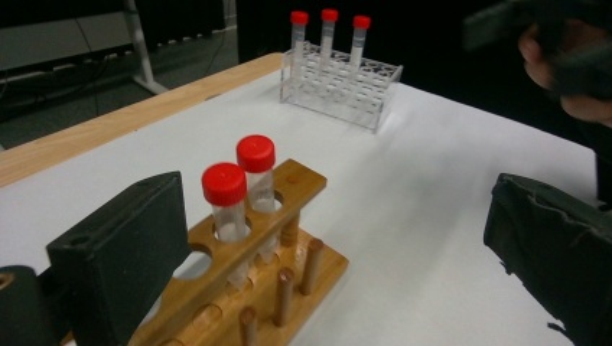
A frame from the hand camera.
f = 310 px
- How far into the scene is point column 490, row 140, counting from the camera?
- 44.9 cm
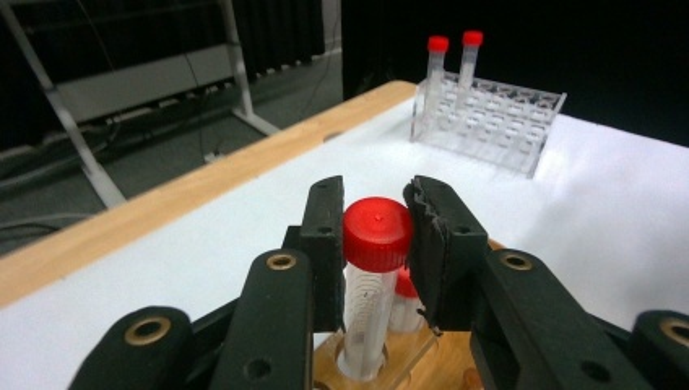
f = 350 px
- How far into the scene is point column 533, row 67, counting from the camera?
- 92.4 cm
